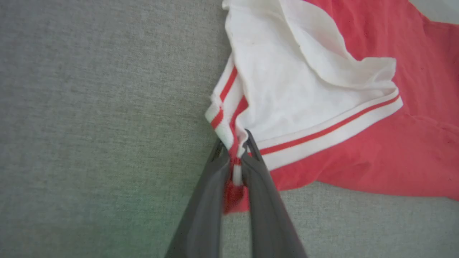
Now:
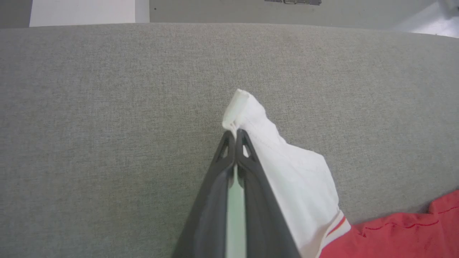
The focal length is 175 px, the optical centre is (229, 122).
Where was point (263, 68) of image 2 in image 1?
out of view
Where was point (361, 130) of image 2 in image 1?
out of view
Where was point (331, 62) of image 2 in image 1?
out of view
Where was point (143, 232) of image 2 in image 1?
out of view
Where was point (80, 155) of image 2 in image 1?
out of view
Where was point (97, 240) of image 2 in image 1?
out of view
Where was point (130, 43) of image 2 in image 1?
out of view
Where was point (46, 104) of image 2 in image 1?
out of view
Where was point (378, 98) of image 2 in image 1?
out of view
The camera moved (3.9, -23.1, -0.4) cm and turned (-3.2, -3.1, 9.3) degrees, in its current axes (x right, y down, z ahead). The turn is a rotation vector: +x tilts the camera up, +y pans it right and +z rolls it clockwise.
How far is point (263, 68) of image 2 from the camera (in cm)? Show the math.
Same point in image 1: out of view, so can't triangulate
Depth by eye ≈ 18.5 cm
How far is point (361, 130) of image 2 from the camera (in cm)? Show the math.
Same point in image 1: out of view, so can't triangulate
Depth by eye ≈ 18.9 cm
